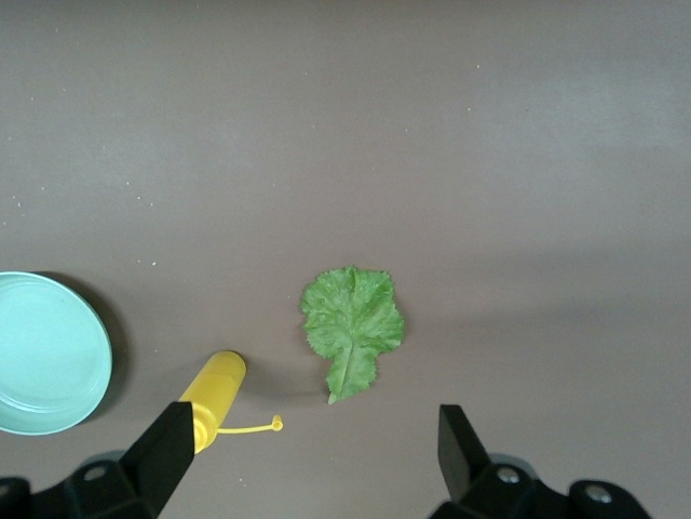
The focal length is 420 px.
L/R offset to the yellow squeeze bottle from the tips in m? left 0.121m
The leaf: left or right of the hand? right
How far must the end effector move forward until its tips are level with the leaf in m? 0.327m
